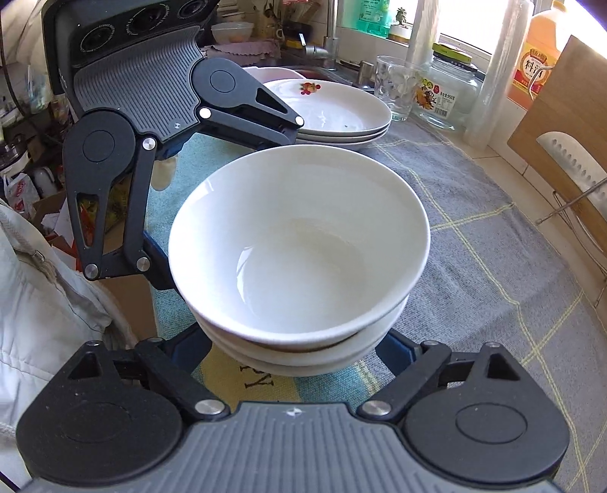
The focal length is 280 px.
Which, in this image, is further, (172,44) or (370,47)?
(370,47)

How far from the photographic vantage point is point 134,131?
0.399 feet

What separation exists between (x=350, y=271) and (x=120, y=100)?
0.153 m

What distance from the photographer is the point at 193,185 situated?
26.0cm

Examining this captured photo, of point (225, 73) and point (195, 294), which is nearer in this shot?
point (195, 294)

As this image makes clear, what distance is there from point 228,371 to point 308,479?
5.32 inches

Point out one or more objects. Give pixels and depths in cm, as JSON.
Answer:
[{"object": "stacked white plates", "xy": [342, 110], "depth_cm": 34.8}]

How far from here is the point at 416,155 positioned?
0.327 m

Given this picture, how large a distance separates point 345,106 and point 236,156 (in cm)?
18.0

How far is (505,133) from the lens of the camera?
1.173 feet

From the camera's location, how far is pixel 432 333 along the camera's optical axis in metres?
0.180

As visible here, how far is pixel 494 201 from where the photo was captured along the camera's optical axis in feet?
0.930

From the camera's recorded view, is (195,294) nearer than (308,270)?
Yes

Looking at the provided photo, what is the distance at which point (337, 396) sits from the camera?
0.504 ft

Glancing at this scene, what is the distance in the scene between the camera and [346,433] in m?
0.048

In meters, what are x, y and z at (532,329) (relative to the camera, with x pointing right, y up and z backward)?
(0.215, -0.063, -0.182)

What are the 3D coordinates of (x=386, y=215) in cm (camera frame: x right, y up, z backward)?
(4.1, 2.0, -12.1)

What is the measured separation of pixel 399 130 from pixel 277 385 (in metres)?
0.383
